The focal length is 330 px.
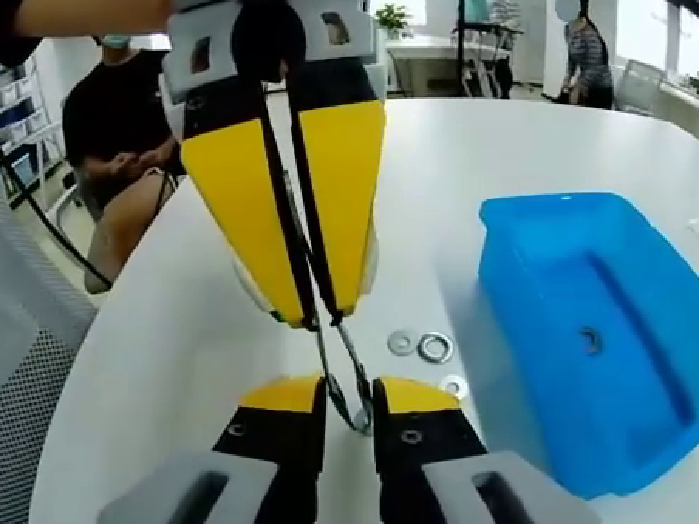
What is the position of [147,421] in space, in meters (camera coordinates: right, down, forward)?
(-0.106, 0.088, 0.135)

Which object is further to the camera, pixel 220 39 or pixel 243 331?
pixel 243 331

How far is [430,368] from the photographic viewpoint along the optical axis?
15.6 cm

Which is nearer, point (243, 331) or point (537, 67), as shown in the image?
point (243, 331)

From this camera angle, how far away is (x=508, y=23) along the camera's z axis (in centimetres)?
123.5

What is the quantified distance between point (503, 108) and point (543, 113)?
8.5 centimetres

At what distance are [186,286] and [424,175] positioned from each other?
0.238m

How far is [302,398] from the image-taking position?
3.52 inches

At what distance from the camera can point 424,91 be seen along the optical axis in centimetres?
247.9

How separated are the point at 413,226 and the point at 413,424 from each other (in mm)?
184

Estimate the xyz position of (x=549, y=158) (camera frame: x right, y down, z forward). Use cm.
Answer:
(24.5, -12.1, 32.9)

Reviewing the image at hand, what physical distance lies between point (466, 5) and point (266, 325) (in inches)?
72.29

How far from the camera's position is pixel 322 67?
0.251ft

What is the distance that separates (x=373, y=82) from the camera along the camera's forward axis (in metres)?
0.079

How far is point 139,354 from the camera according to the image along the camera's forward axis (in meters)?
0.168

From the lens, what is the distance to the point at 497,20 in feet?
3.957

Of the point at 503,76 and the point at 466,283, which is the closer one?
the point at 466,283

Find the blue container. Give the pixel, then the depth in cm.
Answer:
[537, 364], 12.8 cm

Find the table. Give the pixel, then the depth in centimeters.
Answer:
[211, 364], 16.5 centimeters
